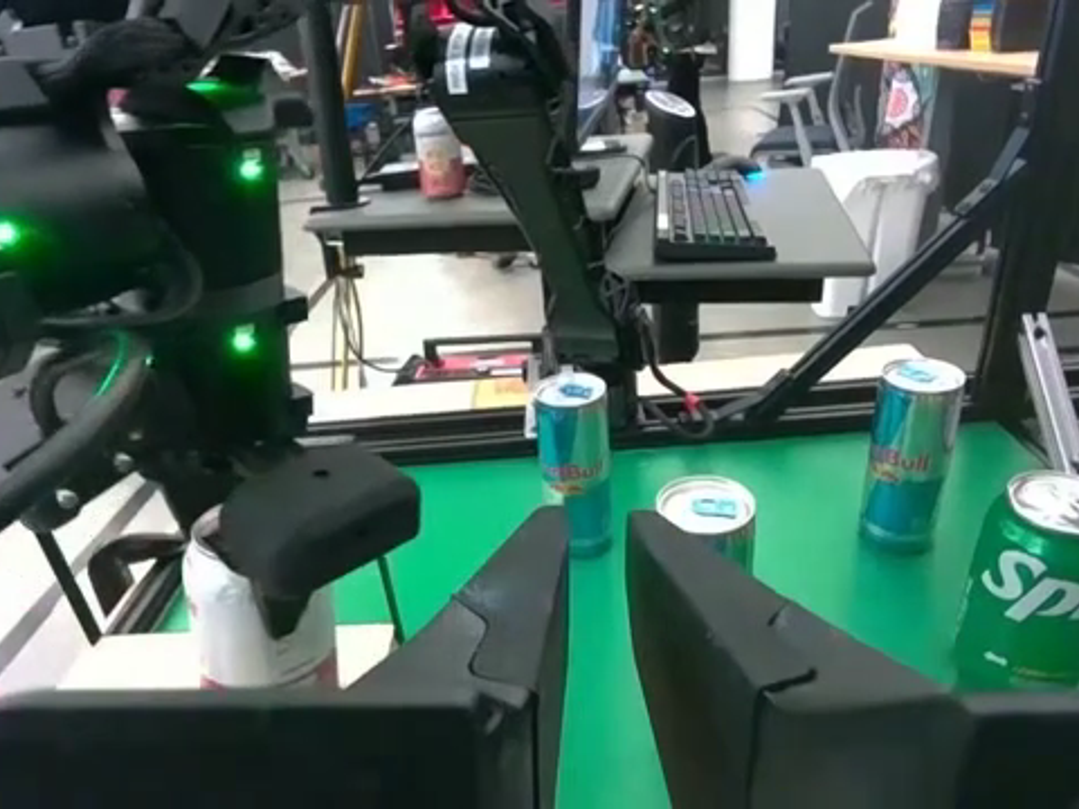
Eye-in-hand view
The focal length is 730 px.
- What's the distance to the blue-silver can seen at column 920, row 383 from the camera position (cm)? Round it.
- 48 cm
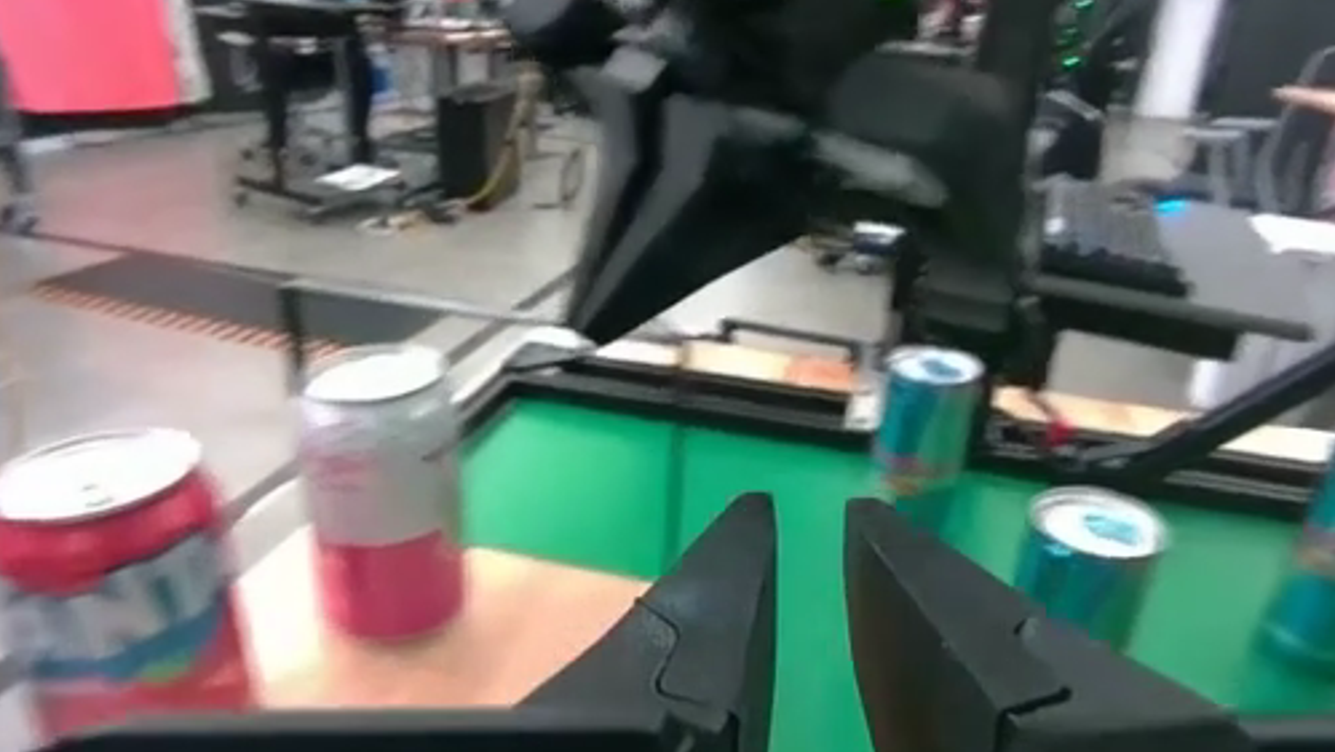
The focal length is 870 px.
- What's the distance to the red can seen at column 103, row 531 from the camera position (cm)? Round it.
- 26 cm
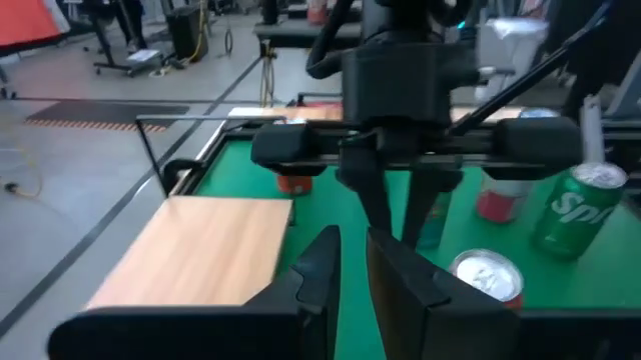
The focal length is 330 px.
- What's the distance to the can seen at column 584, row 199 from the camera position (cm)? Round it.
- 37 cm
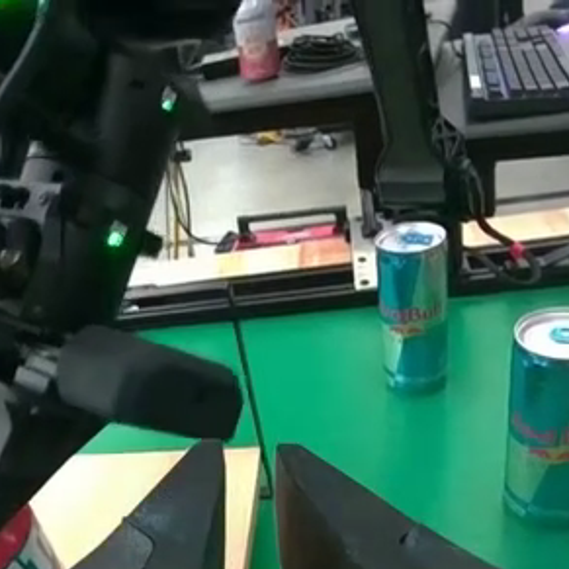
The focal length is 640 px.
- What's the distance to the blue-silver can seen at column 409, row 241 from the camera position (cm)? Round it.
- 48 cm
